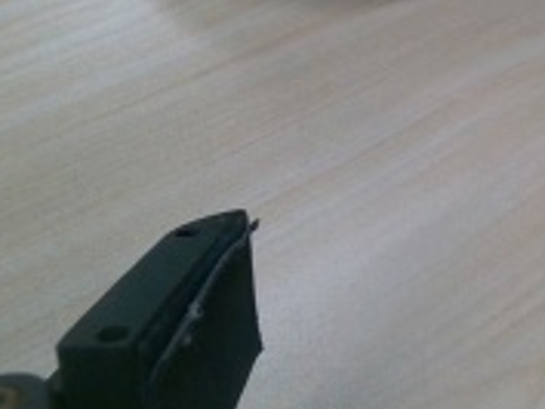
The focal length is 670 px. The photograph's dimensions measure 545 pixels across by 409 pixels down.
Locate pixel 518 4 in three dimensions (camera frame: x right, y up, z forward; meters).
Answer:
(0.086, 0.071, 0.223)

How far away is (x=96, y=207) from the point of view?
0.565 ft

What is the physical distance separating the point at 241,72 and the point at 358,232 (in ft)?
0.20

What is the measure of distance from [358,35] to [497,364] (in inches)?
4.37

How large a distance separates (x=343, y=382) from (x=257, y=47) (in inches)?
4.09

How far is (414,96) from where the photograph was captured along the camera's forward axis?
197mm

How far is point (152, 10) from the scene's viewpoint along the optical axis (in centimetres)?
20.9

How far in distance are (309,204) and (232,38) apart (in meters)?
0.06

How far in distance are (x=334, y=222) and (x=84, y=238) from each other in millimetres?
59

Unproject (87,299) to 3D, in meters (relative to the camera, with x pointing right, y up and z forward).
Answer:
(-0.040, -0.021, 0.160)

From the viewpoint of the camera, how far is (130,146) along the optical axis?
182 millimetres

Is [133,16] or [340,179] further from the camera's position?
[133,16]

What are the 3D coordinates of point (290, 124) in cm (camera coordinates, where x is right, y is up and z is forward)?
(0.6, 2.2, 18.9)

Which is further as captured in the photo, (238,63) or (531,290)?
(238,63)

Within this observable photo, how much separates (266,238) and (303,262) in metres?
0.01

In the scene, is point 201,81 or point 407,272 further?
point 201,81

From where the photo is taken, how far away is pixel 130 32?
0.20m

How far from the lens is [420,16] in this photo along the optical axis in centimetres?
21.6

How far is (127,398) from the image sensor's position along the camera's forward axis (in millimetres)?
69

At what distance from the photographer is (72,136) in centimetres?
18.3

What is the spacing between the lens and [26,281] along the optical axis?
0.16 meters
